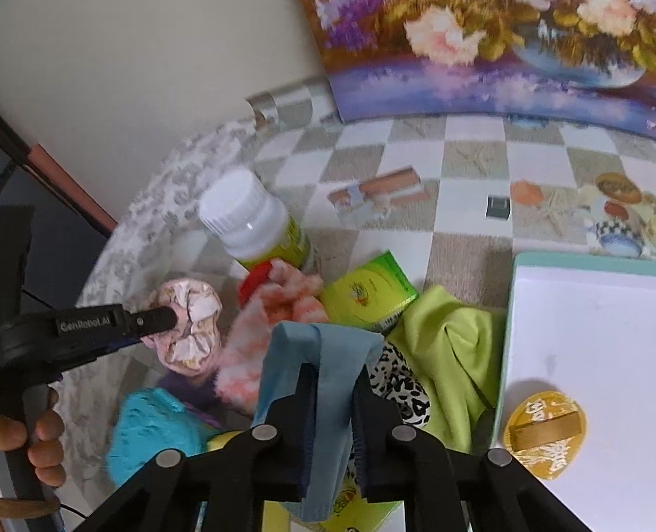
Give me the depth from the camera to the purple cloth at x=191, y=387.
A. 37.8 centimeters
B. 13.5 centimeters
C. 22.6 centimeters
C.
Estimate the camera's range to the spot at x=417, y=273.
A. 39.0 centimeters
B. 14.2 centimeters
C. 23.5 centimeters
C.
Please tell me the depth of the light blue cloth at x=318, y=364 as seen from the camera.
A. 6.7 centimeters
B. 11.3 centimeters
B.
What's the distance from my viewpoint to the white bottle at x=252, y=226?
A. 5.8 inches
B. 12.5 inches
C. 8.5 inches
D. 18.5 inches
C.
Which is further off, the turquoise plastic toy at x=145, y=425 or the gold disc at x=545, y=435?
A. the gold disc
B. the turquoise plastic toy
B.
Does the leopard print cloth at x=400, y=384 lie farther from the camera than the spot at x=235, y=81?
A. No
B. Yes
A.
